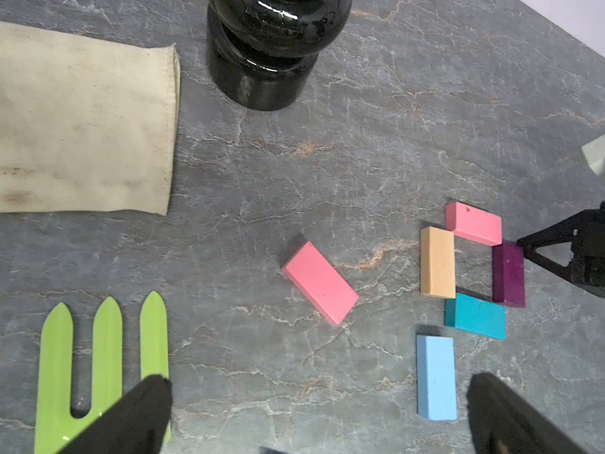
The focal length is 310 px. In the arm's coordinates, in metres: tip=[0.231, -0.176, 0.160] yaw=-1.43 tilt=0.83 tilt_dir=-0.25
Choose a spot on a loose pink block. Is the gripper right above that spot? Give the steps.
Loose pink block: pixel (318, 283)
Where the gripper would land: (235, 344)
Gap right in the image ≈ 0.059 m
Gap up in the image ≈ 0.041 m
Image right, in the arm's axes = (cos(yaw), sin(yaw)) = (cos(-1.43), sin(-1.43)) = (0.140, -0.990)
Image up, in the arm's axes = (-sin(yaw), cos(yaw)) = (0.990, 0.140)
Move = gap right * image right + gap up * image up = 0.059 * (0.140, -0.990) + 0.041 * (0.990, 0.140) = (0.049, -0.053) m
Goal = tip + move = (0.231, -0.176) + (0.049, -0.053) = (0.280, -0.229) m
Length of the move = sqrt(0.049^2 + (-0.053)^2) = 0.072 m
Lined up (within 0.02 m)? 0.072 >= 0.02, so no
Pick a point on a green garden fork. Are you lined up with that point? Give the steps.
Green garden fork: pixel (100, 365)
Where the gripper would land: (235, 344)
Gap right in the image ≈ -0.082 m
Gap up in the image ≈ -0.008 m
Image right, in the arm's axes = (cos(yaw), sin(yaw)) = (cos(-1.43), sin(-1.43)) = (0.140, -0.990)
Image up, in the arm's axes = (-sin(yaw), cos(yaw)) = (0.990, 0.140)
Move = gap right * image right + gap up * image up = -0.082 * (0.140, -0.990) + (-0.008) * (0.990, 0.140) = (-0.019, 0.080) m
Goal = tip + move = (0.231, -0.176) + (-0.019, 0.080) = (0.212, -0.096) m
Length of the move = sqrt((-0.019)^2 + 0.080^2) = 0.082 m
Lined up (within 0.02 m)? 0.082 >= 0.02, so no
